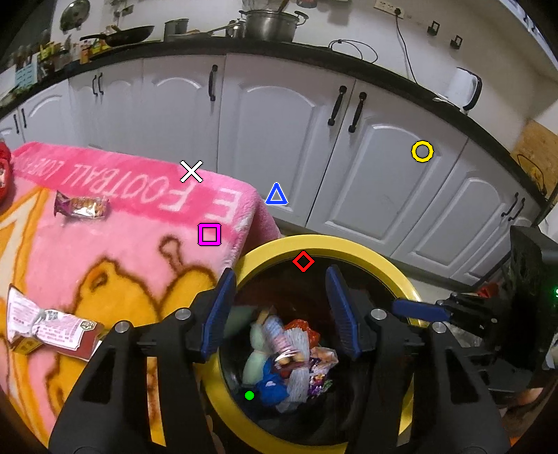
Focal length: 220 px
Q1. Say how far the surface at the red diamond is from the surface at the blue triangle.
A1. 54.3 centimetres

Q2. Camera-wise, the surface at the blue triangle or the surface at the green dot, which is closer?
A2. the surface at the green dot

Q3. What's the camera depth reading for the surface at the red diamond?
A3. 27.7 centimetres

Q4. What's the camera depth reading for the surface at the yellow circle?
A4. 51.8 centimetres

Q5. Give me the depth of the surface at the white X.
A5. 24.9 centimetres

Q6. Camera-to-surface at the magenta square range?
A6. 18.7 centimetres

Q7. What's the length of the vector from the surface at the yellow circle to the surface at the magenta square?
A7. 63.7 centimetres

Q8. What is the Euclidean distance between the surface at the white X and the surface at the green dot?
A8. 35.3 centimetres

